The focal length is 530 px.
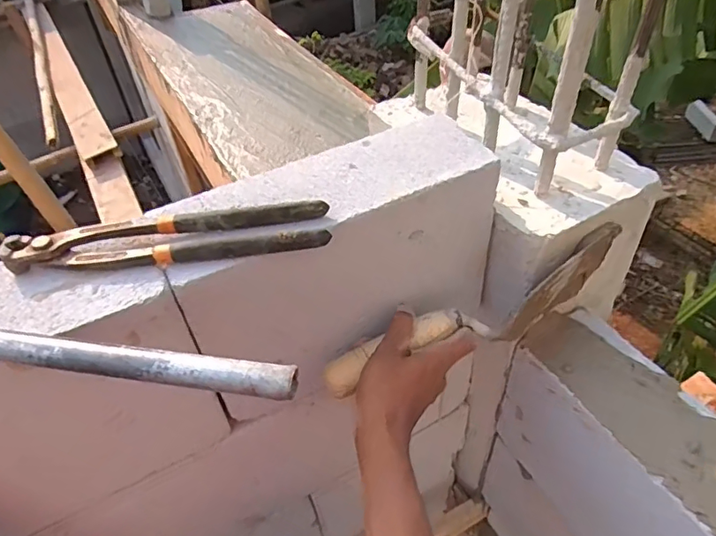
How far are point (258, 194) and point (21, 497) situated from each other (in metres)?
0.30

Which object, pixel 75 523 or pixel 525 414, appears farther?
pixel 525 414

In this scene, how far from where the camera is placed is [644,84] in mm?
2413

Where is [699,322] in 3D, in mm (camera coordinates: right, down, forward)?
(1218, 193, 1867)

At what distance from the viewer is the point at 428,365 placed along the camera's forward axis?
1.461 ft

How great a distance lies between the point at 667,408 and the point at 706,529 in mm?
102

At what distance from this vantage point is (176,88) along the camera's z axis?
7.020ft

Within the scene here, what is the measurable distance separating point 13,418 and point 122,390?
0.07 metres

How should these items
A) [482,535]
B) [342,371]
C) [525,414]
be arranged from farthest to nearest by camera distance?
[482,535]
[525,414]
[342,371]

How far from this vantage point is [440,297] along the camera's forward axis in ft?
1.80

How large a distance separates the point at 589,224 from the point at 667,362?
1711 millimetres

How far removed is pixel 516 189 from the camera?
54.0cm

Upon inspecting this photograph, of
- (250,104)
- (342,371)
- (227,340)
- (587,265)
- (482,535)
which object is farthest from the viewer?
(250,104)

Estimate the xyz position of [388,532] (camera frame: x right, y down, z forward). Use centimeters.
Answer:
(2.2, 18.8, 38.0)

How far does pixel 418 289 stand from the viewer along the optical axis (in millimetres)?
521

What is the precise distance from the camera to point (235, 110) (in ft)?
6.48

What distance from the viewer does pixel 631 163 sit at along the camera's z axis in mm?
548

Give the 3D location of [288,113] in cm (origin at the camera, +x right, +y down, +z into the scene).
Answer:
(-25.1, -56.1, 193.5)

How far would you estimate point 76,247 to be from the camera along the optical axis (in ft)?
1.28

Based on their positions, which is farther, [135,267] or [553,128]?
[553,128]

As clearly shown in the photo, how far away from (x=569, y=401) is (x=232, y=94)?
1908 millimetres

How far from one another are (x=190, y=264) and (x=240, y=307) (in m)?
0.06

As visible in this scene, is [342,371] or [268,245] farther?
[342,371]
